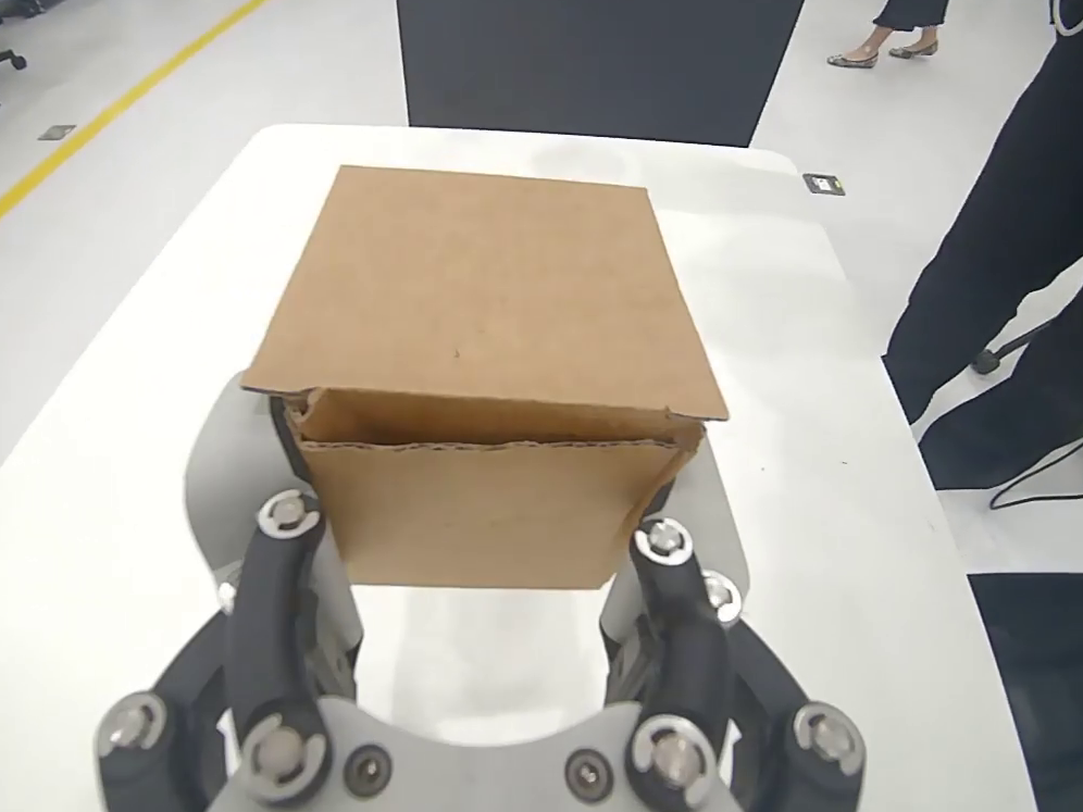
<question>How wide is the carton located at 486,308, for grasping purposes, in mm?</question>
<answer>82mm</answer>
